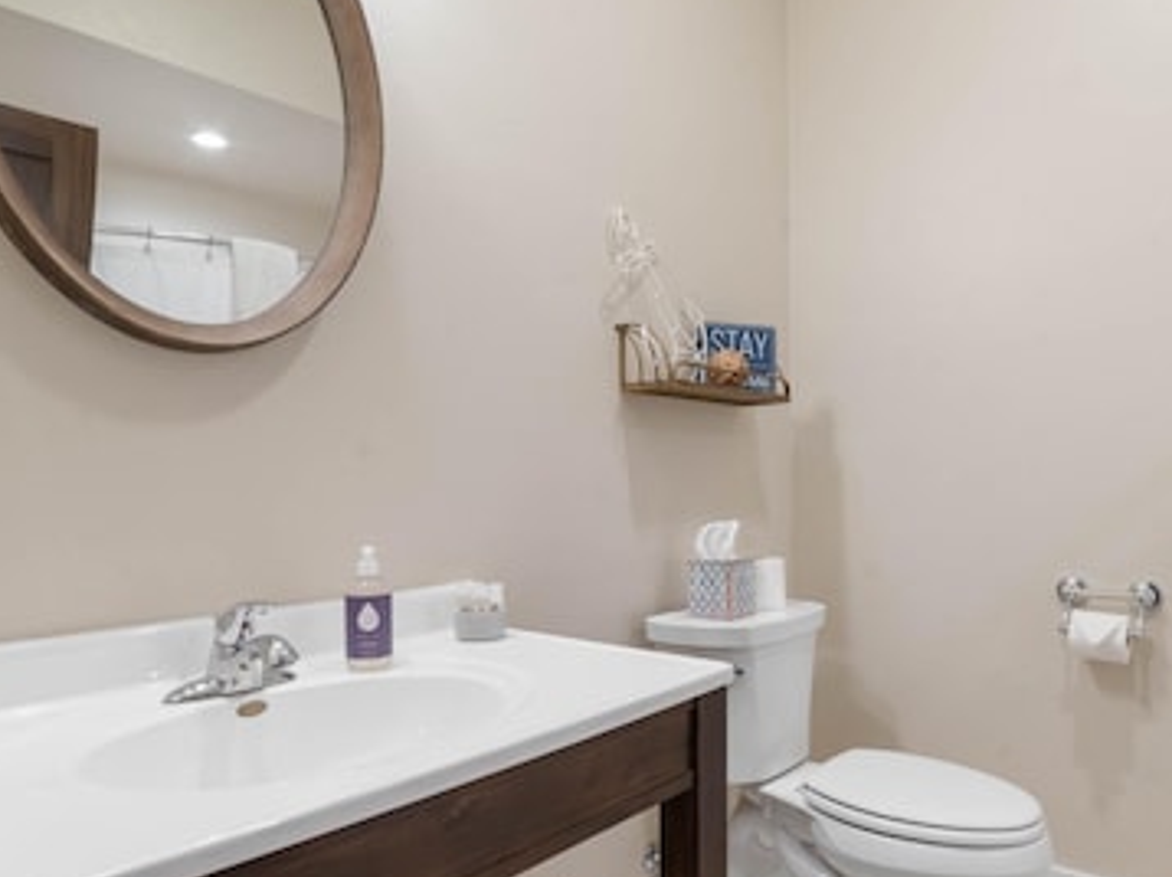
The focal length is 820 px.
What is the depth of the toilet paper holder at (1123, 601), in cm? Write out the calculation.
Edges: (1054, 594), (1163, 601)
Physical size ≈ 24.2 cm
Apparent size = sqrt((1163 - 1054)^2 + (601 - 594)^2) = 109 px
Depth = focal length * physical size / apparent size = 820 * 24.2 / 109 = 182.1 cm
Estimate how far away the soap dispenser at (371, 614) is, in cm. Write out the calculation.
Edges: (368, 543), (367, 669)
Physical size ≈ 17.2 cm
Apparent size = sqrt((368 - 367)^2 + (669 - 543)^2) = 126 px
Depth = focal length * physical size / apparent size = 820 * 17.2 / 126 = 111.9 cm
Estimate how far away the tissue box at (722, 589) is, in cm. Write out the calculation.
Edges: (686, 589), (757, 589)
Physical size ≈ 15.0 cm
Apparent size = 757 - 686 = 71 px
Depth = focal length * physical size / apparent size = 820 * 15.0 / 71 = 173.2 cm
